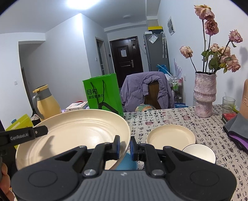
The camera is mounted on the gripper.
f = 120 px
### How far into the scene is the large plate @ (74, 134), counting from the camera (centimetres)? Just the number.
19.5

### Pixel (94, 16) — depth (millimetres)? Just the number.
2539

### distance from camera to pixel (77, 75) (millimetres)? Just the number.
2790

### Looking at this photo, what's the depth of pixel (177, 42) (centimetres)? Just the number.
169.3

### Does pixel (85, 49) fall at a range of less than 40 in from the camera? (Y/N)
N.

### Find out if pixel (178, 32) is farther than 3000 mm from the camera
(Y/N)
N.

